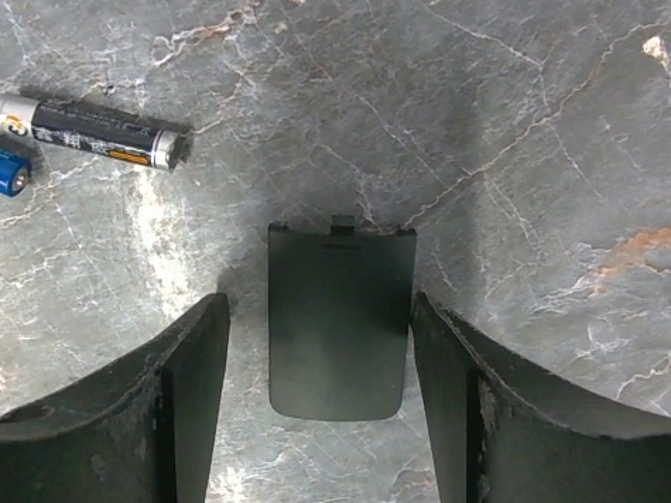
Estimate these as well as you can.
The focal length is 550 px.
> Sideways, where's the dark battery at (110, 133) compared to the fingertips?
left by 0.048 m
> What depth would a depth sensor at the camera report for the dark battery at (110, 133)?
approximately 0.129 m
